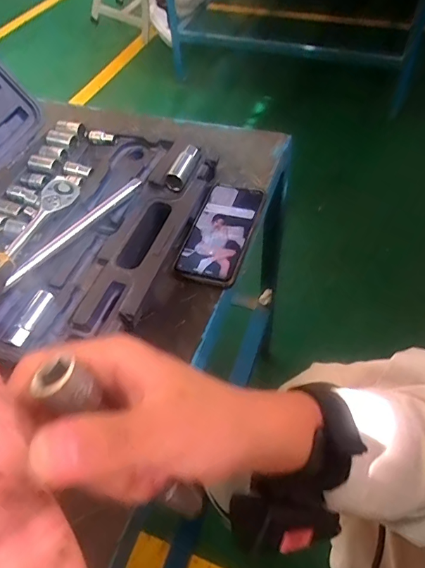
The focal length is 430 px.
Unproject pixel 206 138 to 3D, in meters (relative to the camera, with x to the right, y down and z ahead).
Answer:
(-0.009, -0.216, 0.637)

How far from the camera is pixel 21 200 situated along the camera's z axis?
543mm

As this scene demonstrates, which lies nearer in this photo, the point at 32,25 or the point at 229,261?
the point at 229,261

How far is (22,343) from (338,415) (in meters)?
0.311

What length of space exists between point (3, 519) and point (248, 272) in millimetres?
781

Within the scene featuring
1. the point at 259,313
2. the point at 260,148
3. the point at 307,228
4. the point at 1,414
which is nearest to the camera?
the point at 1,414

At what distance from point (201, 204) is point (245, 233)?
7.4 centimetres

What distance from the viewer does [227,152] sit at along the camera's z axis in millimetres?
632

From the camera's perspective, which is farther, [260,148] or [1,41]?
[1,41]

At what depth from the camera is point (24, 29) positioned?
2145 millimetres

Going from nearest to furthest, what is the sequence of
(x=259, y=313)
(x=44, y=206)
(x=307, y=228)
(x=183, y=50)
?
(x=44, y=206)
(x=259, y=313)
(x=307, y=228)
(x=183, y=50)

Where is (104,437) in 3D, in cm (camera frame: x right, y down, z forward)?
(-4.2, 5.9, 16.6)

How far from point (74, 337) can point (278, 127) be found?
1.770m

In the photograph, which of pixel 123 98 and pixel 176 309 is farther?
pixel 123 98

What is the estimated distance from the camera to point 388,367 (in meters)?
0.313

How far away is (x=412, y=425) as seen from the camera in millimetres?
272

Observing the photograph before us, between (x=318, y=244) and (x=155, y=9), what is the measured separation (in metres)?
1.174

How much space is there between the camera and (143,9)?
1.775m

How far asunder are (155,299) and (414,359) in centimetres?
27.6

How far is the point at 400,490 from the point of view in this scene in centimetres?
26.3

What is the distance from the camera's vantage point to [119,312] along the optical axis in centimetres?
43.9

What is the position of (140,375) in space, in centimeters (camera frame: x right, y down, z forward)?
(-3.5, 4.5, 21.1)

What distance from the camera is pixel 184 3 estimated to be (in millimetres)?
1600
